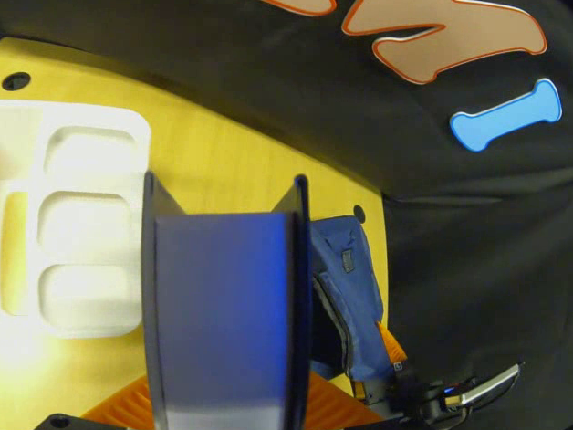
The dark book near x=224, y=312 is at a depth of 7 centimetres.
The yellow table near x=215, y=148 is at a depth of 54 centimetres.
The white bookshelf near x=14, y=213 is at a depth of 28 centimetres.
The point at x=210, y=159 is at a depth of 53 centimetres.
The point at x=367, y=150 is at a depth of 59 centimetres.
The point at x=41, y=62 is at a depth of 33 centimetres.
